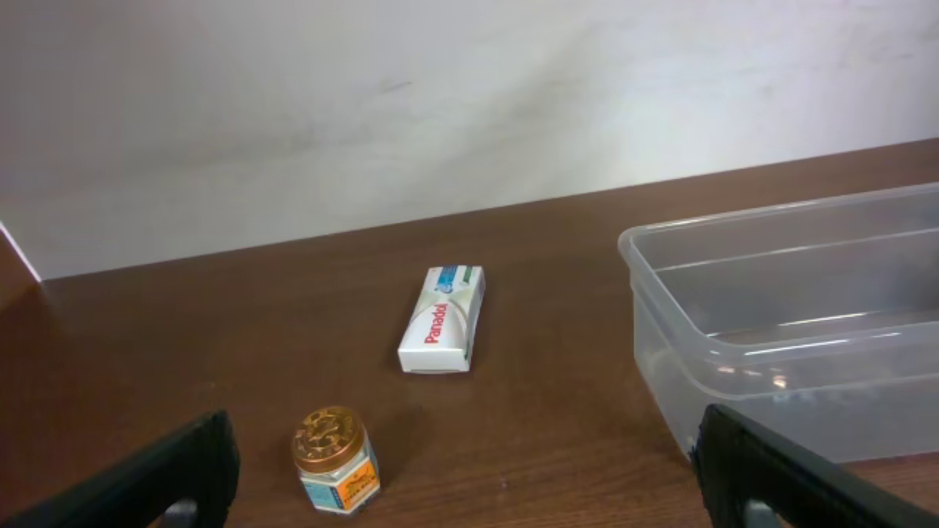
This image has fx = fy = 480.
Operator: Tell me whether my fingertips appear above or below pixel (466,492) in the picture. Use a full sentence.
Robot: The fingertips appear above pixel (466,492) in the picture.
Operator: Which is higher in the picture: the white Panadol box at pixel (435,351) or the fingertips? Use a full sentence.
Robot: In the picture, the white Panadol box at pixel (435,351) appears higher than the fingertips.
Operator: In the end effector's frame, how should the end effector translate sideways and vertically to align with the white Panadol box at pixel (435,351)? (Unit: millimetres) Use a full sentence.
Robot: It's 26 millimeters to the left and 139 millimeters down in the gripper's frame.
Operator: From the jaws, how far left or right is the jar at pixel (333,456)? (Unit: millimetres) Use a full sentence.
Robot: The lateral move that lines the hand up with the jar at pixel (333,456) is 71 millimeters to the left.
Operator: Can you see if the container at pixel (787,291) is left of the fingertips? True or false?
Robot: False
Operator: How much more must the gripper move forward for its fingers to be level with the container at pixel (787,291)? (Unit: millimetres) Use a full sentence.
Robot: Only counting the approach direction, the container at pixel (787,291) is forward of the fingertip plane by 227 millimeters.
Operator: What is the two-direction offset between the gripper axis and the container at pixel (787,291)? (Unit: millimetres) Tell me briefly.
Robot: You'd move 228 millimeters to the right and 94 millimeters down.
